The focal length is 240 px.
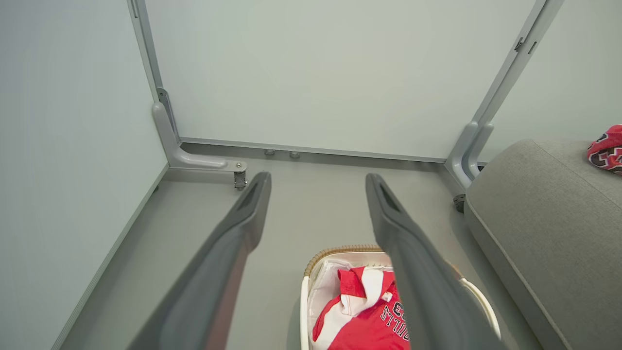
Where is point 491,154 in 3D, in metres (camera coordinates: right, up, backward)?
(0.710, 0.118, -0.912)

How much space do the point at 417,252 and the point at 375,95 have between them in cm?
74.5

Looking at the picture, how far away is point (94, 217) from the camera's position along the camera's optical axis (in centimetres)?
40.5

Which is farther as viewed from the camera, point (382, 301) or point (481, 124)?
point (481, 124)

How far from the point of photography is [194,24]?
58.1cm

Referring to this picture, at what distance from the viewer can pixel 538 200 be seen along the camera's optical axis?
0.48m

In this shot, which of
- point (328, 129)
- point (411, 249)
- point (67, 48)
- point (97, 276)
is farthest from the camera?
point (328, 129)

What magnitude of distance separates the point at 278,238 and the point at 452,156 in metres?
0.72

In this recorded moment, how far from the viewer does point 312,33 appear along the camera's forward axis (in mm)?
614

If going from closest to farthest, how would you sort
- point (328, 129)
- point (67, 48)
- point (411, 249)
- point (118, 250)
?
1. point (411, 249)
2. point (67, 48)
3. point (118, 250)
4. point (328, 129)

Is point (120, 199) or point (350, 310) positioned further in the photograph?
point (120, 199)

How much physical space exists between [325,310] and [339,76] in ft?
2.02

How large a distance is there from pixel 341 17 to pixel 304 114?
11.14 inches

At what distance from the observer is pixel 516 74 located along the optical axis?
2.334ft

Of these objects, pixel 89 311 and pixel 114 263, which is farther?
pixel 114 263

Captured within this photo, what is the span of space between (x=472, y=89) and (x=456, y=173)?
0.30 meters

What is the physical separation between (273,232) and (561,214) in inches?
25.39

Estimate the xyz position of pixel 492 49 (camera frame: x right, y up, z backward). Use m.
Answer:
(0.527, 0.396, -0.662)

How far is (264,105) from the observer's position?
735 millimetres

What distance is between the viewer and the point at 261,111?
0.75m

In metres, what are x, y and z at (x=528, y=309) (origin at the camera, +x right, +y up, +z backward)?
(0.475, -0.278, -0.486)

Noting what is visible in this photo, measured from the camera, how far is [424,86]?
28.45 inches

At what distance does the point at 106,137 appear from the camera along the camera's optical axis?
1.399 ft
